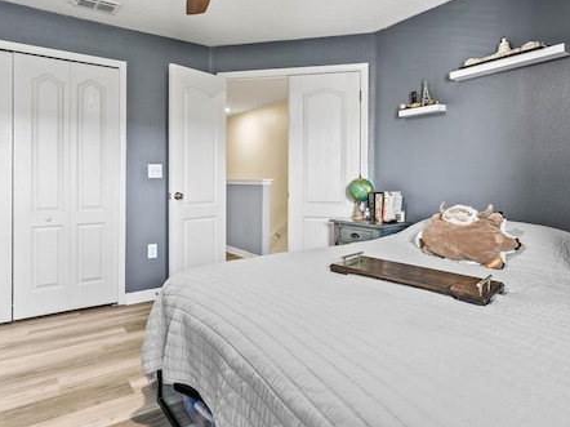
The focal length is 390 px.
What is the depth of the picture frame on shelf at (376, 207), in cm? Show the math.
Endpoints: (376, 191), (375, 223)
True span ≈ 26.1 cm
Apparent span = sqrt((376 - 375)^2 + (223 - 191)^2) = 32 px
Depth = focal length * true span / apparent span = 390 * 26.1 / 32 = 318.1 cm
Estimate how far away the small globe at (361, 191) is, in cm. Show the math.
Endpoints: (346, 190), (373, 190)
True span ≈ 23.4 cm
Apparent span = 373 - 346 = 27 px
Depth = focal length * true span / apparent span = 390 * 23.4 / 27 = 338.0 cm
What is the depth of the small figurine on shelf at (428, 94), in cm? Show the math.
Endpoints: (423, 79), (435, 104)
True span ≈ 21.5 cm
Apparent span = sqrt((435 - 423)^2 + (104 - 79)^2) = 28 px
Depth = focal length * true span / apparent span = 390 * 21.5 / 28 = 299.5 cm
